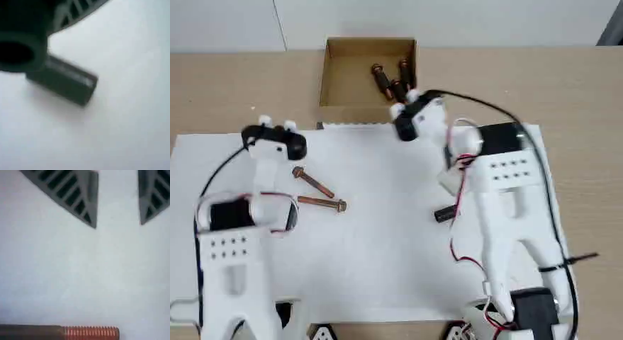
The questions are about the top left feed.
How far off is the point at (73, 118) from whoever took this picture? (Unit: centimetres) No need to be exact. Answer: 25 centimetres
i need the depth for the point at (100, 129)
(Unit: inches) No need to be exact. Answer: 10 inches
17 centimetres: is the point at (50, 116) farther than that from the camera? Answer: yes
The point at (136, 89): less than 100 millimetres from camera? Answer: no
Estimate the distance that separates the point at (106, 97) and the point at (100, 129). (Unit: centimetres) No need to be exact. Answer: 5 centimetres
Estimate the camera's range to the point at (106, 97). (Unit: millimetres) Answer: 244 millimetres
